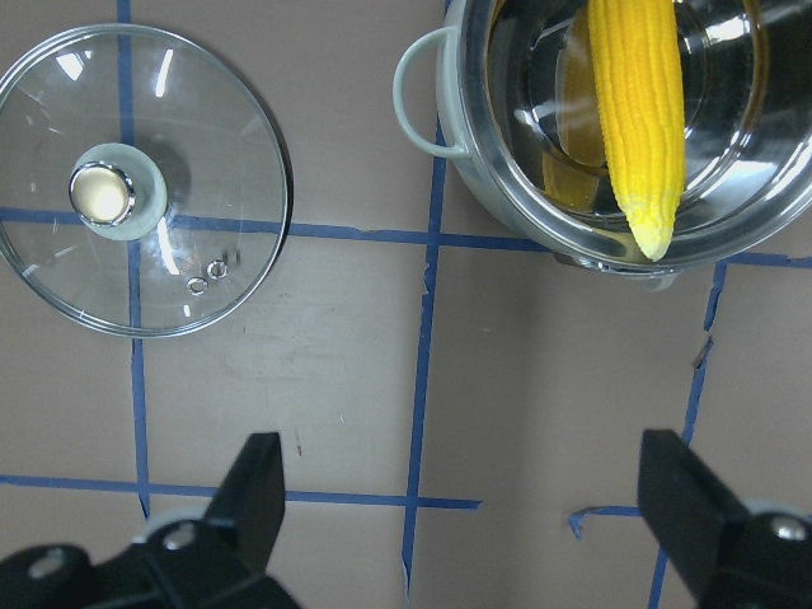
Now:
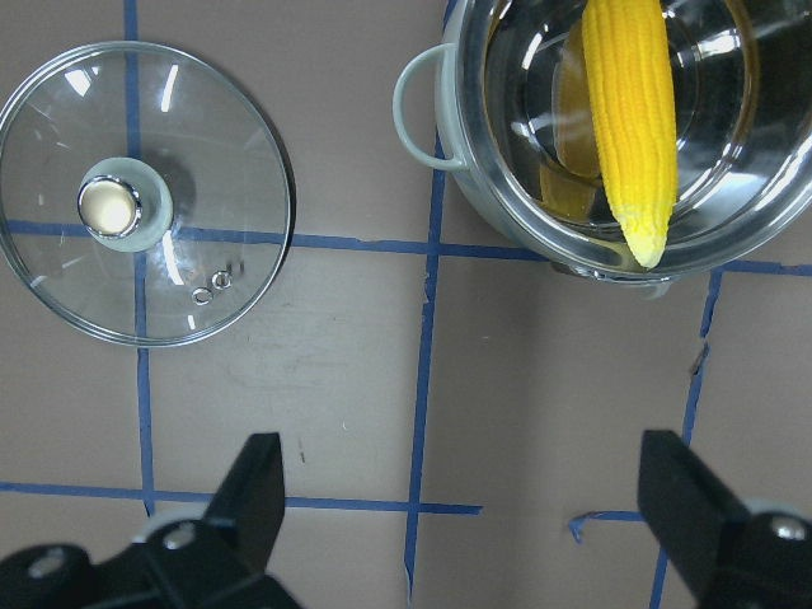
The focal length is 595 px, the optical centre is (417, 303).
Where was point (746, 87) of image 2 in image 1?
[755, 74]
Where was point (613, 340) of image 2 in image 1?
[615, 333]
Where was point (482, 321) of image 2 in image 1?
[482, 313]
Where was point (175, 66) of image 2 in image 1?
[170, 50]
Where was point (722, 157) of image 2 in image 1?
[730, 145]
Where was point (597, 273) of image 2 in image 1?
[601, 265]
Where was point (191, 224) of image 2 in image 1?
[186, 212]
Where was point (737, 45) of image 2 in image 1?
[747, 30]
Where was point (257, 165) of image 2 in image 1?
[253, 153]
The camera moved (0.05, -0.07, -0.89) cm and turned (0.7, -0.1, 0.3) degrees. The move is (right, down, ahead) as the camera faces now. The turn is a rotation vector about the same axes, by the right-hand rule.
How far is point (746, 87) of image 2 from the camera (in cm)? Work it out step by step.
Match in image 1: (755, 74)
Lens distortion: small
Corrected for the turn = (755, 74) rotated by (-0.7, 0.1, -0.3) degrees = (754, 80)
Shift in x = 754 − 746 = 8 px, too small to triangulate
Depth ≈ 39.8 cm
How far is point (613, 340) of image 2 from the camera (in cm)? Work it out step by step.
Match in image 1: (615, 333)
Lens distortion: small
Corrected for the turn = (615, 333) rotated by (-0.7, 0.1, -0.3) degrees = (616, 339)
Shift in x = 616 − 613 = 3 px, too small to triangulate
Depth ≈ 50.4 cm
